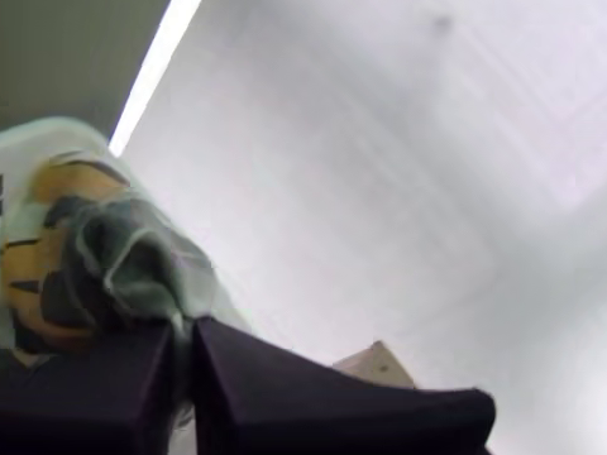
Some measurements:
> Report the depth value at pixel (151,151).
Around 0.597 m.
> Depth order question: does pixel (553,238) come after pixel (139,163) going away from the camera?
No.
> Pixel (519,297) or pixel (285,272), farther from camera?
Pixel (285,272).
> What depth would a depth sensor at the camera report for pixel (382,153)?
Around 0.446 m.
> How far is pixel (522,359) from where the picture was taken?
Around 0.475 m.
